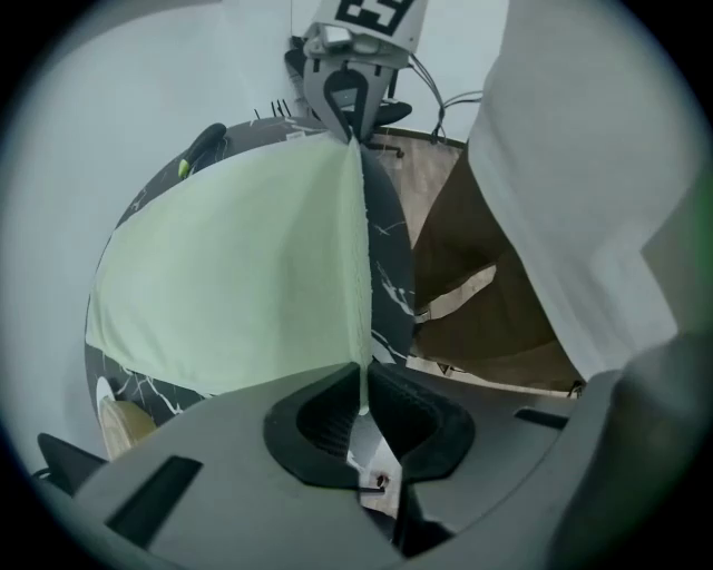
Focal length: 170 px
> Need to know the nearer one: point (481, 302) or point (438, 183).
point (481, 302)
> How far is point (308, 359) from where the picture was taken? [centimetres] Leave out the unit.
12.1
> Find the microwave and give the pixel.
No microwave visible
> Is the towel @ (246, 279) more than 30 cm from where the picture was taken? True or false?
False
